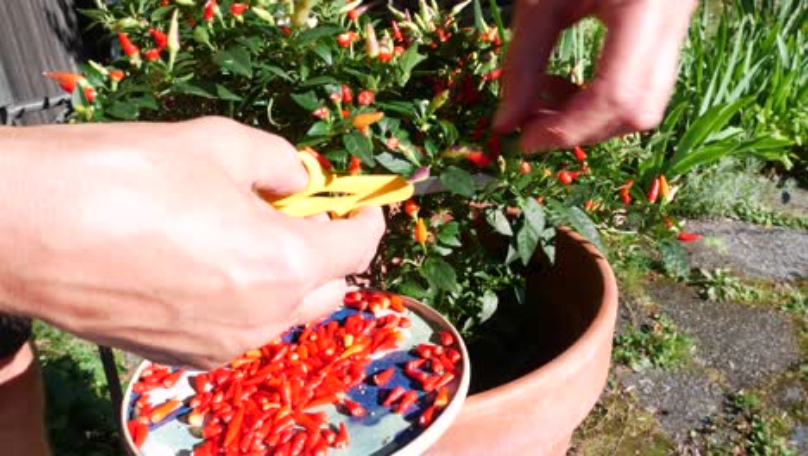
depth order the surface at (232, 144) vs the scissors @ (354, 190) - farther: The scissors @ (354, 190).
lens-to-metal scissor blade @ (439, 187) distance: 100.2 centimetres.
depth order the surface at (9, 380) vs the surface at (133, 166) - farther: The surface at (9, 380).
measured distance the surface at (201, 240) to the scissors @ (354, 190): 23.2 centimetres.
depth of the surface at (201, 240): 67.9 centimetres.
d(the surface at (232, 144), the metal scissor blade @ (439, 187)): 30.2 centimetres.
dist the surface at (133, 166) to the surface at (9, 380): 42.6 centimetres.
